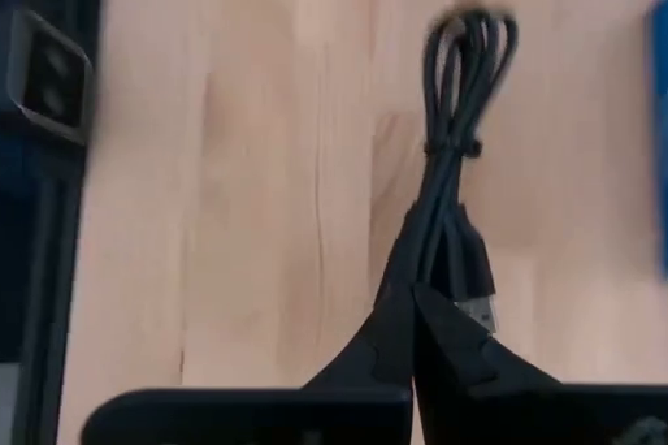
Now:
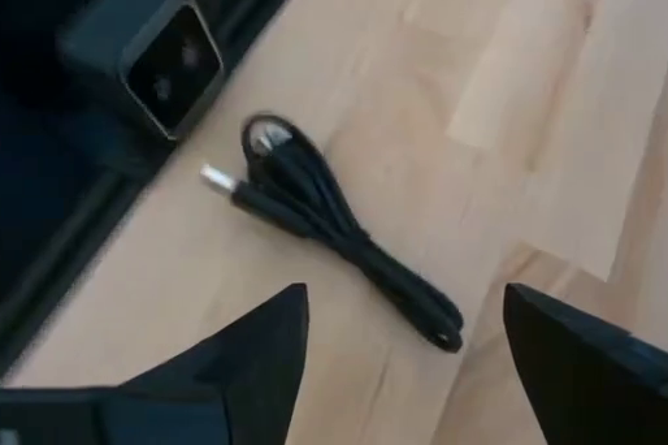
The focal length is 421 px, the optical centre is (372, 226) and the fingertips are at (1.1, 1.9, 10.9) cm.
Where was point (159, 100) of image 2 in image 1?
[55, 109]
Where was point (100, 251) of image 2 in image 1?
[78, 241]
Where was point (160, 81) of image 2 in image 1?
[47, 93]
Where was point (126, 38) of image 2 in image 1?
[2, 71]
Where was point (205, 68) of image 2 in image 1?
[74, 66]
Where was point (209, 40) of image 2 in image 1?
[65, 43]
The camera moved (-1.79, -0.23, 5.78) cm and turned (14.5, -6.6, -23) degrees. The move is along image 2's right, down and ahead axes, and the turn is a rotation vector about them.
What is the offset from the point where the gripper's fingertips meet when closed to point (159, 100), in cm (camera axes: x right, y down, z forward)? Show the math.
In image 1: (55, 109)
Lens distortion: small
Without the rotation = (55, 109) rotated by (-14.5, 6.6, 23) degrees = (182, 130)
Parallax in y = 130 - 100 = 30 px
Pixels from centre = 130 - 226 = -96 px
Depth = (focal length × move down - pixels from centre × move ahead) / parallax = (421 × (-0.23) - (-96) × 5.78) / 30 = (-96.83 - (-554.88)) / 30 = 458.05 / 30 = 15.3 cm
Right of the camera = (x - centre x) × depth / focal length = (159 - 372) × 15.3 / 421 = -7.7 cm
Down from the camera = (y - centre y) × depth / focal length = (100 - 226) × 15.3 / 421 = -4.6 cm
From the fingertips = (right, down, depth) - fingertips = (-7.7, -4.6, 15.3) - (1.1, 1.9, 10.9) = (-8.8, -6.5, 4.4) cm
Between the fingers? no
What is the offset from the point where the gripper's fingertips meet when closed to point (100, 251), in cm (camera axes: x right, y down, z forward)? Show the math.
In image 1: (78, 241)
Lens distortion: small
Without the rotation = (78, 241) rotated by (-14.5, 6.6, 23) degrees = (138, 241)
Parallax in x = 138 - 100 = 38 px
Pixels from centre = 138 - 372 = -234 px
Depth = (focal length × move right - pixels from centre × move ahead) / parallax = (421 × (-1.79) - (-234) × 5.78) / 38 = (-753.59 - (-1352.52)) / 38 = 598.93 / 38 = 15.8 cm
Right of the camera = (x - centre x) × depth / focal length = (100 - 372) × 15.8 / 421 = -10.2 cm
Down from the camera = (y - centre y) × depth / focal length = (251 - 226) × 15.8 / 421 = 0.9 cm
From the fingertips = (right, down, depth) - fingertips = (-10.2, 0.9, 15.8) - (1.1, 1.9, 10.9) = (-11.3, -1.0, 4.9) cm
Between the fingers? no
